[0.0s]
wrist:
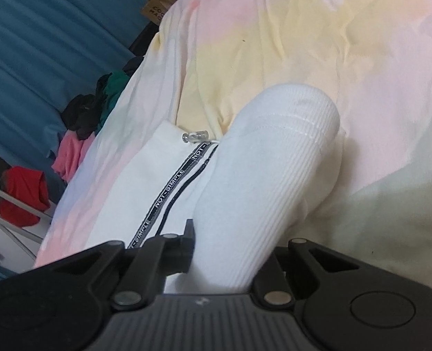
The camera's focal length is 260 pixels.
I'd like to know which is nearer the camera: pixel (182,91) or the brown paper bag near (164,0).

Should be pixel (182,91).

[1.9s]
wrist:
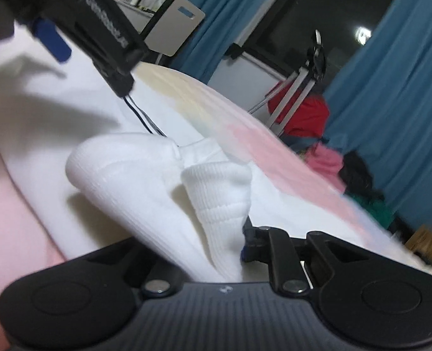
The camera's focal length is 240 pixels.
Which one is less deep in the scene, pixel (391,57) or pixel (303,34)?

The nearer one is pixel (391,57).

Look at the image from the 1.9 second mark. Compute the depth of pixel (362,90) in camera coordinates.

It's about 50.9 inches away.

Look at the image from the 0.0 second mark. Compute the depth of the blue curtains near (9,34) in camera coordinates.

38.7 inches or so.

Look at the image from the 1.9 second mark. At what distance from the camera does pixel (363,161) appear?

About 50.8 inches from the camera.

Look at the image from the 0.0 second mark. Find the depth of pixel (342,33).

Somewhere near 7.4 inches.

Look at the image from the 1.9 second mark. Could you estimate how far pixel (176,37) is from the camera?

Maybe 49.9 inches.

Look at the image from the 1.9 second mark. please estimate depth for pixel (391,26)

41.5 inches, roughly.

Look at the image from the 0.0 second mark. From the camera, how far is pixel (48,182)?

Somewhere near 48.3 inches.

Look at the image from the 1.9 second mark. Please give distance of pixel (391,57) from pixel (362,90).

My estimate is 13.7 inches.

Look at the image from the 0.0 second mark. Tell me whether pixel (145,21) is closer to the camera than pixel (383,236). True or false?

False

